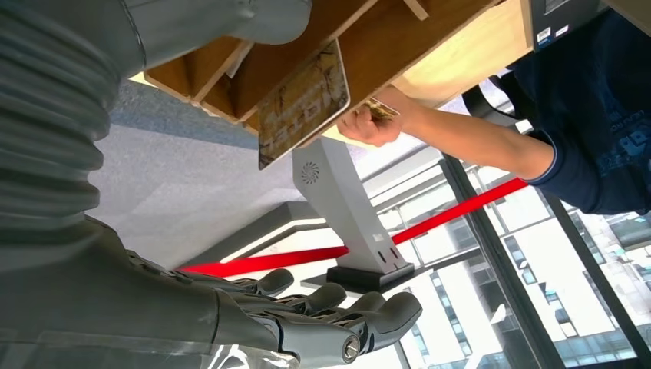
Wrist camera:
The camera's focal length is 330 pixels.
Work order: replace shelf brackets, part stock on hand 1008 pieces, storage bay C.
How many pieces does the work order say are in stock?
The work order lists 1008 pieces in stock.
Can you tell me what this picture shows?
An upside-down view of a grey robot hand near a wooden shelf unit, with a person's arm reaching in and large windows behind.
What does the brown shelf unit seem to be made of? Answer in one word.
Wood
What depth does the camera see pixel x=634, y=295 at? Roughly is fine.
Around 9 ft.
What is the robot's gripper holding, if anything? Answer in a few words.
Nothing that can be seen
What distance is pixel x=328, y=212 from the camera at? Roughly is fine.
4 ft, roughly.
